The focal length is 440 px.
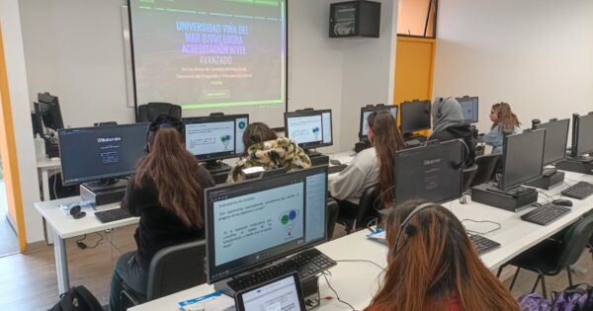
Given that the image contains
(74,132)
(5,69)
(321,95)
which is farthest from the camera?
(321,95)

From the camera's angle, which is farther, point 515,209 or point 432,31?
point 432,31

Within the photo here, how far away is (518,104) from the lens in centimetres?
618

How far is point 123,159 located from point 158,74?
2330 millimetres

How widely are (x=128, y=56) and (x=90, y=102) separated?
0.63 m

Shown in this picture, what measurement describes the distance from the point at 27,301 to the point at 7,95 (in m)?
1.64

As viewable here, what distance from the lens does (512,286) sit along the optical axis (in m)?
3.03

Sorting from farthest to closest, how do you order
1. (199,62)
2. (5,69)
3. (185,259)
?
(199,62), (5,69), (185,259)

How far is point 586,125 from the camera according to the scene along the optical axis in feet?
11.8

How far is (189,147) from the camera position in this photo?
3453 mm

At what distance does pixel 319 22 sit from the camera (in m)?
6.45

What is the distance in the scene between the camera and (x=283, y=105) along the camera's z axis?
20.5ft

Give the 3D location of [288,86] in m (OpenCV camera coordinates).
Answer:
(-0.12, -0.98, 6.23)

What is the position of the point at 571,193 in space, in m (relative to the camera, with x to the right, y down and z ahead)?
(1.91, 0.26, 3.05)

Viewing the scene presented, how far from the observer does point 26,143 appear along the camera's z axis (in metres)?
3.62

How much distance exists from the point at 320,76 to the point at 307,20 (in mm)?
838

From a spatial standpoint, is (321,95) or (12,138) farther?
(321,95)

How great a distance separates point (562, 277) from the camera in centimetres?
330

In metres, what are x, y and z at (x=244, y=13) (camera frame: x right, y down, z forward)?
(-0.66, -1.80, 5.57)

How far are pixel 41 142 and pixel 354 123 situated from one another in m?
4.33

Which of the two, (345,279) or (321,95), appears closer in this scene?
(345,279)

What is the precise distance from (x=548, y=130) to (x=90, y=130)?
10.1 feet

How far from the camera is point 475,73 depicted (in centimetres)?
663
